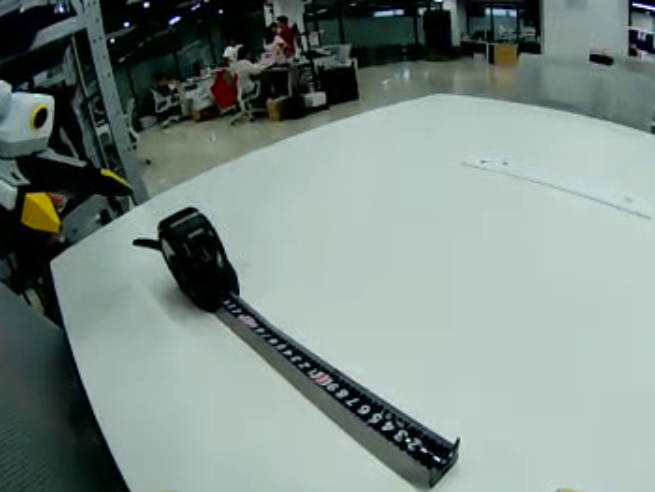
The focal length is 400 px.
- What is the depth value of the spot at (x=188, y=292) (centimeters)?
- 36.8 cm
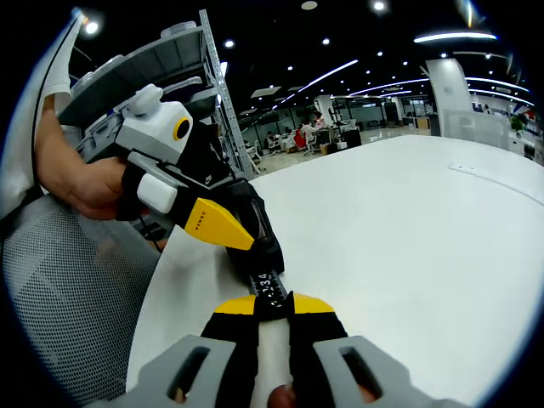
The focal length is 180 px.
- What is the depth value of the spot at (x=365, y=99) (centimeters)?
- 483.4 cm
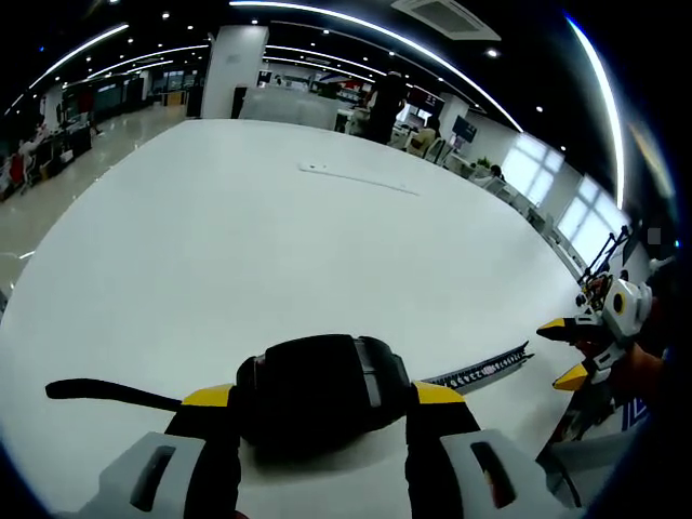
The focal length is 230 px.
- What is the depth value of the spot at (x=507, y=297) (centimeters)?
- 29.8 cm
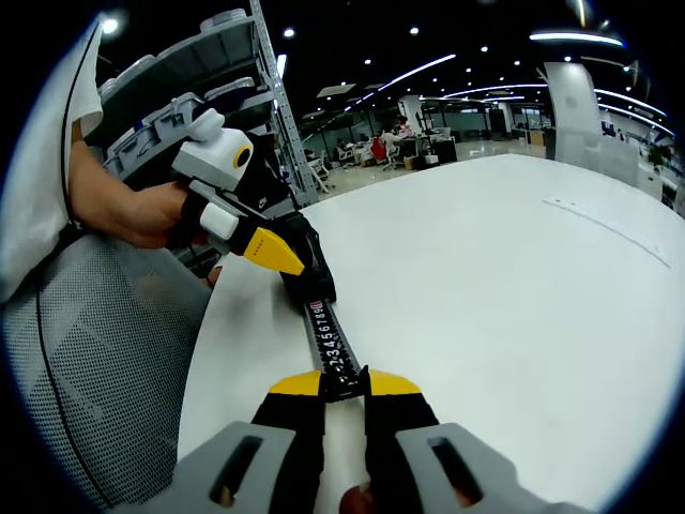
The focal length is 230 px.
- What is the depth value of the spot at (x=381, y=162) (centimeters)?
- 487.7 cm
